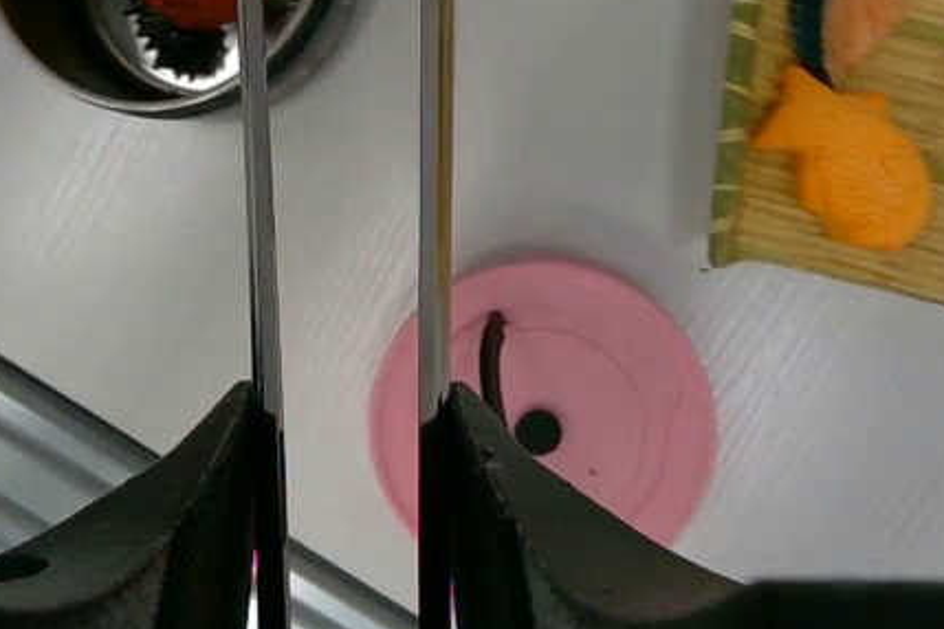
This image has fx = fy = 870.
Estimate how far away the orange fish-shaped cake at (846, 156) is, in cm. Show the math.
True size ≈ 6.2 cm
Endpoints: (785, 79), (912, 240)
Apparent size = √((912 - 785)² + (240 - 79)²) = 205 px
Depth = focal length · true size / apparent size = 870 · 6.2 / 205 = 26.3 cm
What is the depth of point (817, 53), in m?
0.267
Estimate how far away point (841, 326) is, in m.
0.303
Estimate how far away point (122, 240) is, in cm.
34.2
